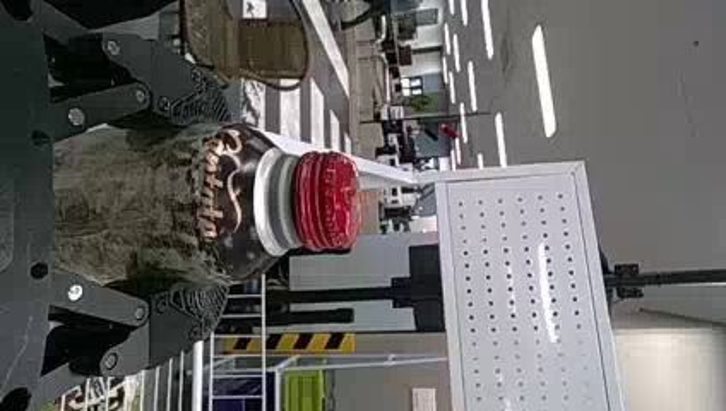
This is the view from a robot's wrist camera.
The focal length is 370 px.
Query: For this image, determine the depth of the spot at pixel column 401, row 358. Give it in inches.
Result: About 71.7 inches.
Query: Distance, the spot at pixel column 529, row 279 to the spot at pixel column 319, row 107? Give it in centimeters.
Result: Approximately 450.7 centimeters.
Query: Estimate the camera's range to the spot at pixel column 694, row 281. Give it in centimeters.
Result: I'd say 118.5 centimeters.
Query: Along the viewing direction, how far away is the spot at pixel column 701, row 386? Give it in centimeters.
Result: Around 176.3 centimeters.
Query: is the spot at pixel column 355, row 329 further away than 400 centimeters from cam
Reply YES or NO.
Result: NO.
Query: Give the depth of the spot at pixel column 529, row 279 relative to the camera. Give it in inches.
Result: Around 18.0 inches.
